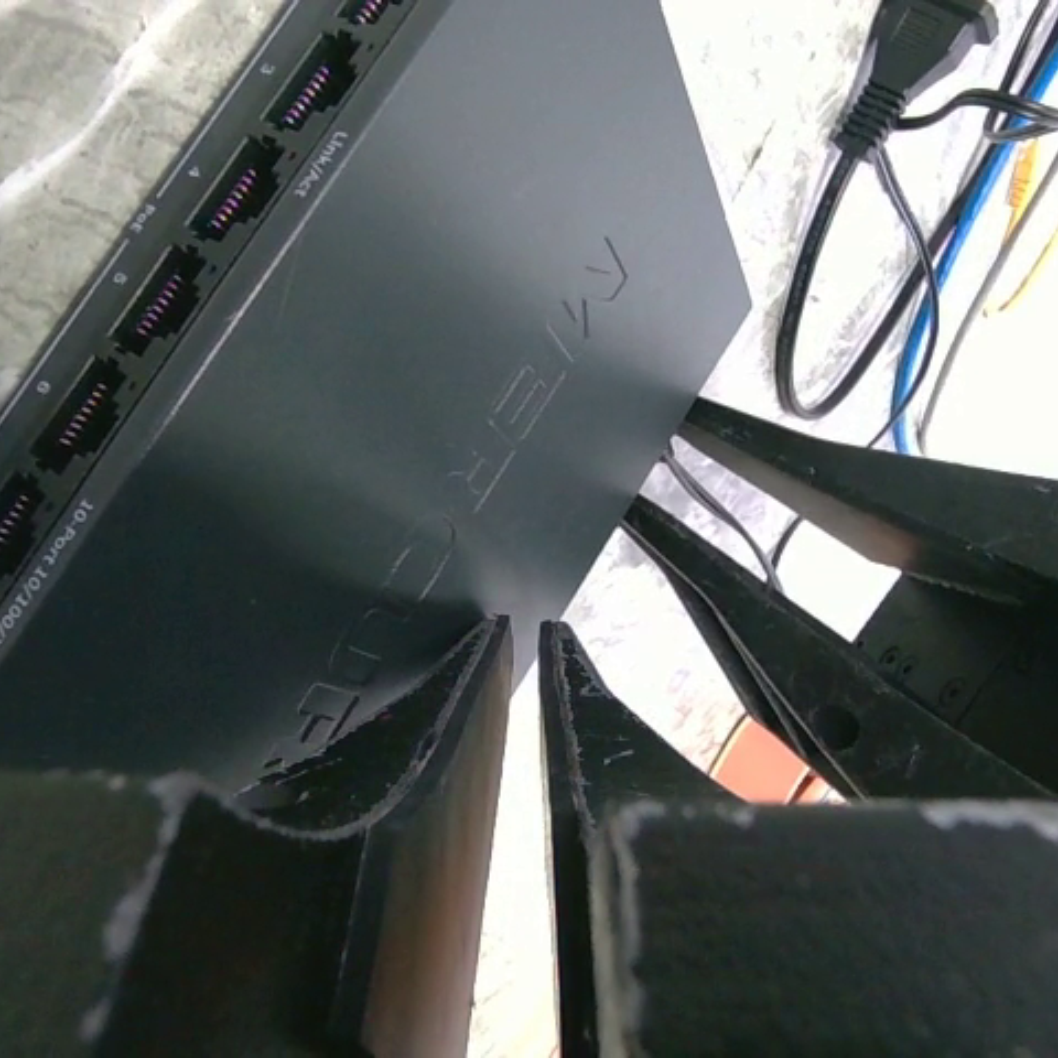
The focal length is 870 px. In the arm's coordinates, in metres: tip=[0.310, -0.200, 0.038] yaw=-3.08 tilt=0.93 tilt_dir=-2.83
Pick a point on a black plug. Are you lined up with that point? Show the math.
Black plug: at (920, 38)
Spot straight below the gripper: (512, 636)
Gap right in the image ~ 0.170 m
Gap up in the image ~ 0.071 m
Image right, in the arm's axes = (cos(yaw), sin(yaw)) = (cos(-3.08), sin(-3.08)) = (-0.998, -0.062)
Image up, in the arm's axes = (-sin(yaw), cos(yaw)) = (0.062, -0.998)
Move = gap right * image right + gap up * image up = 0.170 * (-0.998, -0.062) + 0.071 * (0.062, -0.998) = (-0.165, -0.081) m
Goal = tip + move = (0.310, -0.200) + (-0.165, -0.081) = (0.145, -0.281) m
Length of the move = sqrt((-0.165)**2 + (-0.081)**2) = 0.184 m
Lined up (within 0.02 m)? 0.184 >= 0.02, so no
